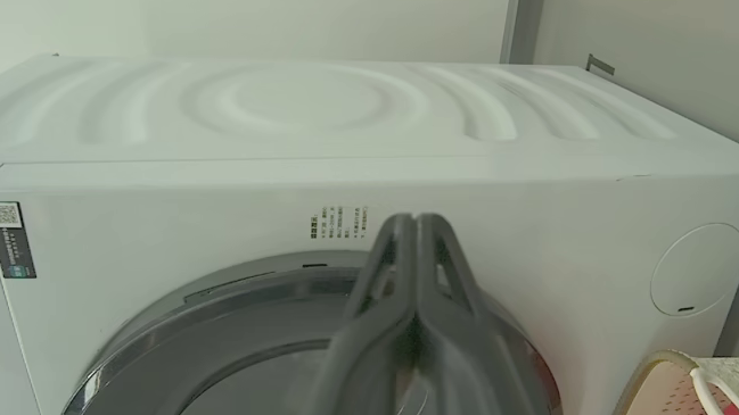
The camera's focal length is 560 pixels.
The range from the camera to pixel (313,284) is thirty-three centimetres.
The range from the camera to pixel (46,258) is thirty-two centimetres.
The direct distance between pixel (46,258) and pixel (601,365) works out to thirty-nine centimetres.
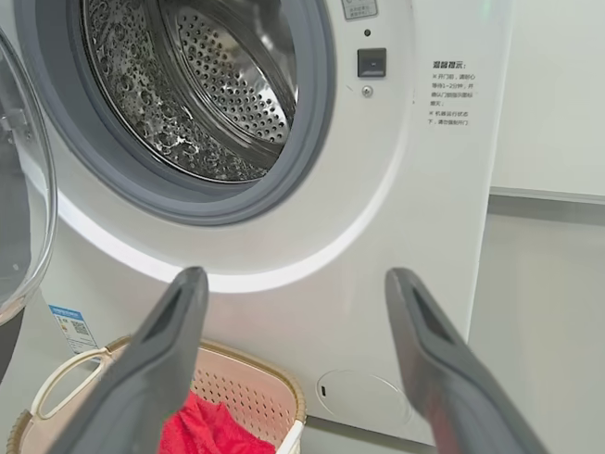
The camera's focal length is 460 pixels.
The range from the camera to pixel (222,206) is forty-five centimetres.
The range from the camera to pixel (211,367) is fifty-four centimetres.
The direct distance between pixel (85,362) and pixel (111,320) works out to seven centimetres.
